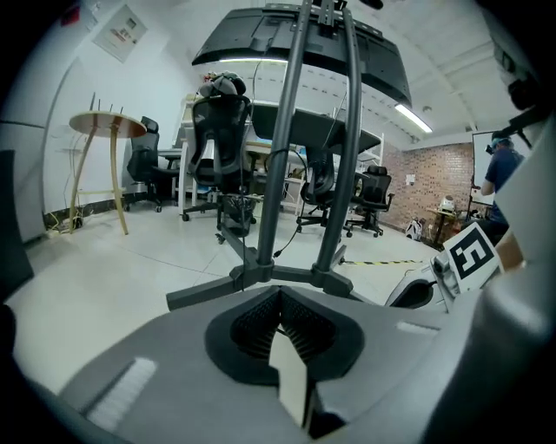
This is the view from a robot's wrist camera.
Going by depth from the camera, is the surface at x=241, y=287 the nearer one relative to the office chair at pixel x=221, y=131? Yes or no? Yes
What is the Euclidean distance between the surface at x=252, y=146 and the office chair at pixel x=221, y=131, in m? 0.278 meters
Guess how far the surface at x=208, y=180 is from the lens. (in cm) 88.9 centimeters
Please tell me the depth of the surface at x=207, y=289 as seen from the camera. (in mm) 264 millimeters
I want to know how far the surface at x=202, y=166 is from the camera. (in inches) 33.3 inches
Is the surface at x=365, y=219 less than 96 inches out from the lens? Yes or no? Yes
